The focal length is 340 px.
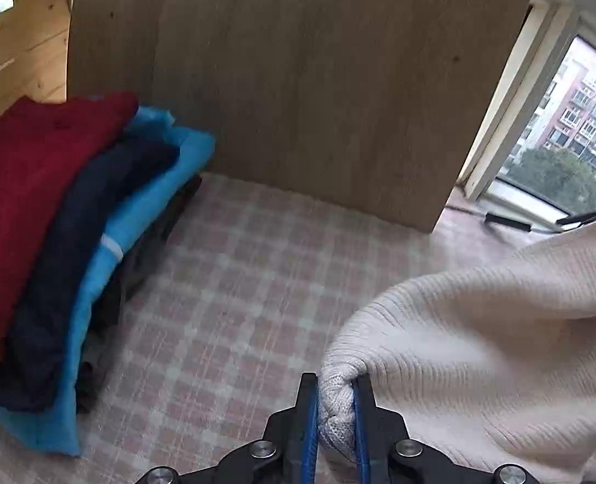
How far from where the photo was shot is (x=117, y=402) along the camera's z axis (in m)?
0.213

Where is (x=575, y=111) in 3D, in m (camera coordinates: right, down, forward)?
(0.411, -0.228, 0.358)

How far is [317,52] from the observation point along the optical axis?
0.306 m

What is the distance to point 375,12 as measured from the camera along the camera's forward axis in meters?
0.269

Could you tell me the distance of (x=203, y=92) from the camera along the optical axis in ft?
1.151

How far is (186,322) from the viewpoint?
270mm

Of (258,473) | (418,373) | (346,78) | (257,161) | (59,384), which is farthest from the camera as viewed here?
(257,161)

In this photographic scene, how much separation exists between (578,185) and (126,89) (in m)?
0.713

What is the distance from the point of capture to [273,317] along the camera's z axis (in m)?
0.283

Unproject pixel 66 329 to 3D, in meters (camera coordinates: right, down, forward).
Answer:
(-0.150, 0.048, 0.172)

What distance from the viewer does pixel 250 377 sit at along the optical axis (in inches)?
9.60

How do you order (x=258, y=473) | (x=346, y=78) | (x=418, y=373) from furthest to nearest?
(x=346, y=78) → (x=418, y=373) → (x=258, y=473)

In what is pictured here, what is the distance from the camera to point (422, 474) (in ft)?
0.183

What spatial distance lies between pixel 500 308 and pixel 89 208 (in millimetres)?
257

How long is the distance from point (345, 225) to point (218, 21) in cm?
27.6

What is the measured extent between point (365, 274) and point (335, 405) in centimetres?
23.7

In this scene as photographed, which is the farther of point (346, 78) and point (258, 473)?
point (346, 78)

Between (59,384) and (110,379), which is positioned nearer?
(59,384)

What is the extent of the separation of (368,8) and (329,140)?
15.4cm

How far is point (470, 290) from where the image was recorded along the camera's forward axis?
0.469 feet

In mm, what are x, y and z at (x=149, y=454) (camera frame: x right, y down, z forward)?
(-114, 147, 191)

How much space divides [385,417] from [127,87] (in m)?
0.449

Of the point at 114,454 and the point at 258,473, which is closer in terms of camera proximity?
the point at 258,473
